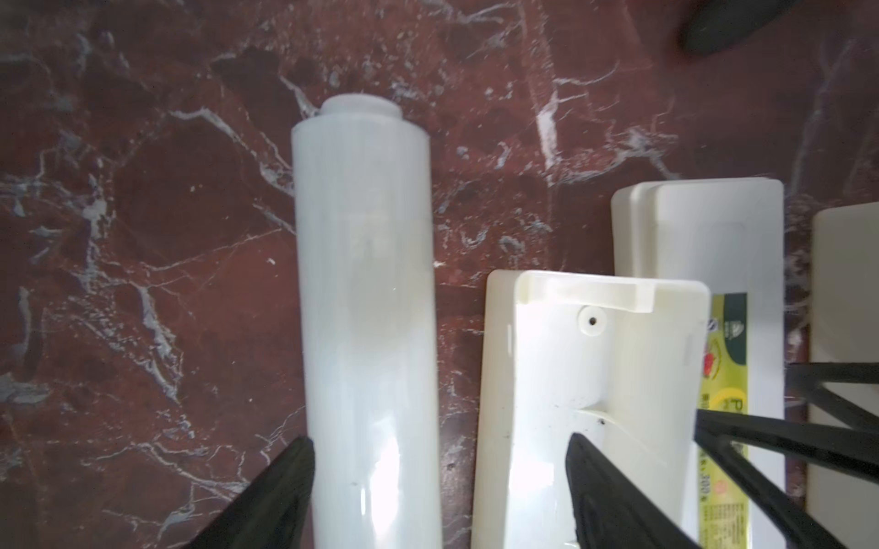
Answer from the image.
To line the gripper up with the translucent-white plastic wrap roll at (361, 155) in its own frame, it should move 0.032 meters left and 0.071 meters up.
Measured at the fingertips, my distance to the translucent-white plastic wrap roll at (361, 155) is 0.107 meters.
